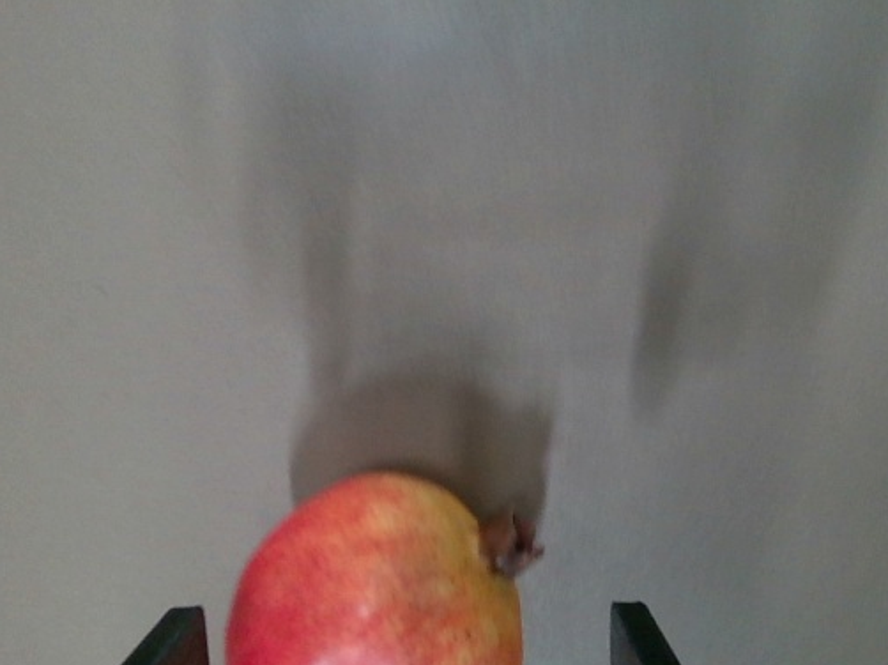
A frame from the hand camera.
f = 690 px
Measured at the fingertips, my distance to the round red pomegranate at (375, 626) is 16 millimeters.
